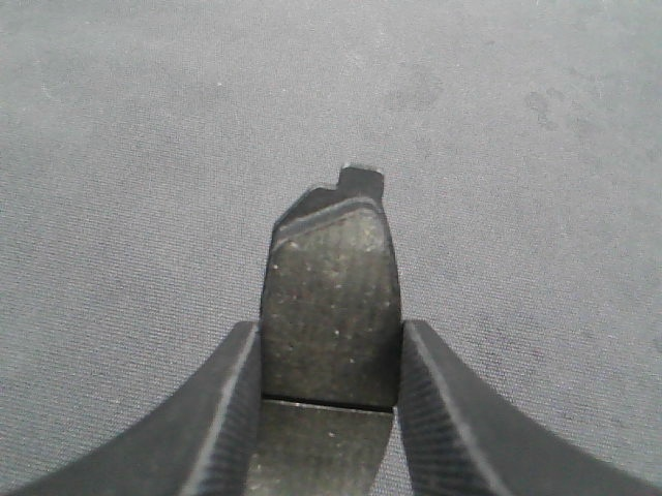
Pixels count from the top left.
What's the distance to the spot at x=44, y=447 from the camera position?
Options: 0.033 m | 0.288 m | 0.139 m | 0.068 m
0.288 m
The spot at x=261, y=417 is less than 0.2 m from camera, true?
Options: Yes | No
Yes
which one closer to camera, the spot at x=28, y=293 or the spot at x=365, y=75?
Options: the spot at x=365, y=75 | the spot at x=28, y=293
the spot at x=28, y=293
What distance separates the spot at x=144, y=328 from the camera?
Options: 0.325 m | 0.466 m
0.325 m
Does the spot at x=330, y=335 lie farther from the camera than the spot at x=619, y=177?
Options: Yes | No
No
